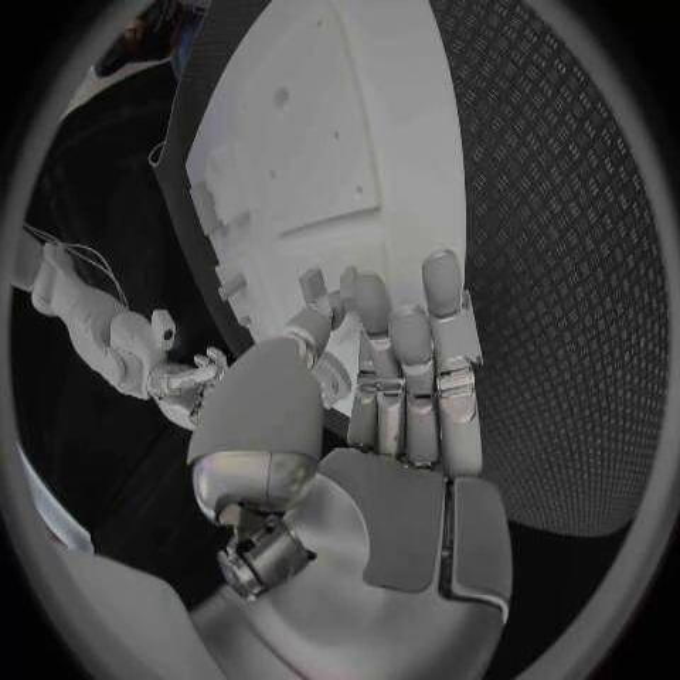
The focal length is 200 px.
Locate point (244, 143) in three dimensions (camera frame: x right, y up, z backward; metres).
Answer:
(-0.094, 0.152, -0.135)

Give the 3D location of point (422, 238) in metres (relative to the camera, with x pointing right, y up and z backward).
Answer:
(0.049, 0.049, -0.106)

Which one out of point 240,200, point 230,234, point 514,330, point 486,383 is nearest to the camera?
point 514,330

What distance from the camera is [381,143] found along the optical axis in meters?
0.089

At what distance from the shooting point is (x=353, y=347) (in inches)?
7.79

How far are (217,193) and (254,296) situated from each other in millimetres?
127

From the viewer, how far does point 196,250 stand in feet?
1.264

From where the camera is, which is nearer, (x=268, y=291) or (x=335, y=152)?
(x=335, y=152)

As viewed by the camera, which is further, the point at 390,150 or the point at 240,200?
the point at 240,200

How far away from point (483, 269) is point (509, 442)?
14.1cm

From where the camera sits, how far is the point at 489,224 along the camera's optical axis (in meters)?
0.081

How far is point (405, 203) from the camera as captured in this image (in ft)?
0.329

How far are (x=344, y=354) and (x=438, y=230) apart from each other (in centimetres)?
14.3

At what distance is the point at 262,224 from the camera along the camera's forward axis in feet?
0.605

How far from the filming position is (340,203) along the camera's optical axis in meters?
0.117

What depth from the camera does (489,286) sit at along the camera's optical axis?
0.319 feet

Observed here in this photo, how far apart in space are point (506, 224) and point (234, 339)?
0.612 m

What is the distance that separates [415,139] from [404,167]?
0.015 m

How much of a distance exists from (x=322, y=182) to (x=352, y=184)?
24 mm

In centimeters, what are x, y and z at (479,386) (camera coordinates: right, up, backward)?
(11.2, -3.0, -13.3)

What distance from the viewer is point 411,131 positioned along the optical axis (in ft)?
0.250

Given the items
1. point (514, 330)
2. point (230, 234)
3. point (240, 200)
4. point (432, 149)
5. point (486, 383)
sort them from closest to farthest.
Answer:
point (432, 149)
point (514, 330)
point (486, 383)
point (240, 200)
point (230, 234)

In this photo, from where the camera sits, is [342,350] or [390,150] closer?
[390,150]
